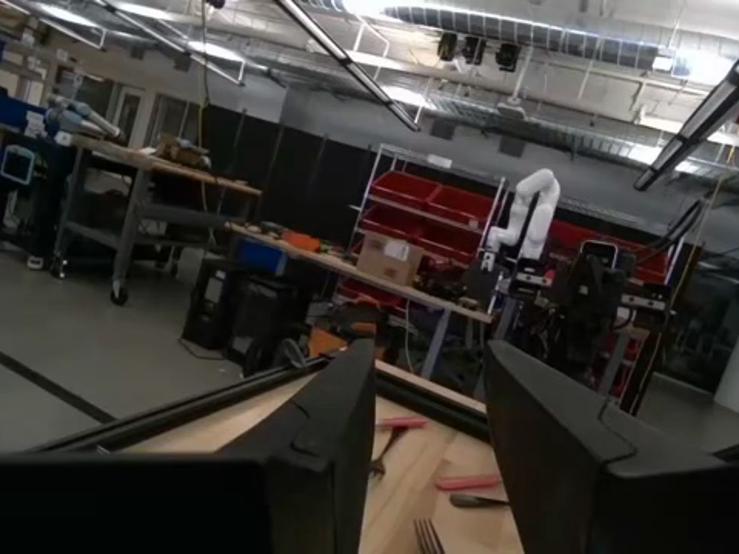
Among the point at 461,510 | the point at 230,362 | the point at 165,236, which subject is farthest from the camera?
the point at 165,236

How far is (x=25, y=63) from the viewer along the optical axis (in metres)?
5.042

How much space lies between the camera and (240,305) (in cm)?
312.5

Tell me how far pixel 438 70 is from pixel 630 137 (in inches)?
71.08

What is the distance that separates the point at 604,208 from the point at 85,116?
443.7 cm

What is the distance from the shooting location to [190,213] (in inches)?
152.47

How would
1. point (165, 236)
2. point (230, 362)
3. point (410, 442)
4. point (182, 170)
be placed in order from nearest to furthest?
point (410, 442)
point (230, 362)
point (182, 170)
point (165, 236)

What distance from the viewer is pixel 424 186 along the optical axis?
4.359 meters

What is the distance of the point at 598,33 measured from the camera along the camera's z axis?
3.095 metres

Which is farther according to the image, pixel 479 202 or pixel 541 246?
pixel 479 202

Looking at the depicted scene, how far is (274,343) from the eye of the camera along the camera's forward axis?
10.138ft

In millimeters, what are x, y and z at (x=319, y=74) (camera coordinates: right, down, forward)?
(-491, -2007, 4983)

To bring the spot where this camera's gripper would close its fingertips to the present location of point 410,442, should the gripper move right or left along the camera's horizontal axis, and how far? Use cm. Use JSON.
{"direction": "right", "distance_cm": 4.0}

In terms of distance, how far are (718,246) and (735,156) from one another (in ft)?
3.437

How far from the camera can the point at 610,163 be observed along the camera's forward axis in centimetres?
467.1

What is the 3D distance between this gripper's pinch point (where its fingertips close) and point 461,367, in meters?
3.697

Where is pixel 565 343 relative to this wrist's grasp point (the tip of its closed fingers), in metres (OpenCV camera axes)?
(0.240, 0.067, 0.526)

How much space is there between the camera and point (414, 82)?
4791 millimetres

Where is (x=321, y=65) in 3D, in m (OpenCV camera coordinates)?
(-0.471, -2.079, 4.934)

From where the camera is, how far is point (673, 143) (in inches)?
138.94

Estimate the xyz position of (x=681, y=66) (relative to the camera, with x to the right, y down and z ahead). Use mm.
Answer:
(2004, -1352, 3084)

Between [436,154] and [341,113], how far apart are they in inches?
42.30

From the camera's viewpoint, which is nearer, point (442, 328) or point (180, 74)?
point (442, 328)

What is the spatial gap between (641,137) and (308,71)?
3.204m

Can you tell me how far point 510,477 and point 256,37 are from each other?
5439mm

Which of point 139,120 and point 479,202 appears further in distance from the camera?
point 139,120

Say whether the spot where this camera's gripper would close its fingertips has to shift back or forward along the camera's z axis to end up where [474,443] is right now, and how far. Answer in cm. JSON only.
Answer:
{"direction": "forward", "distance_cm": 61.9}
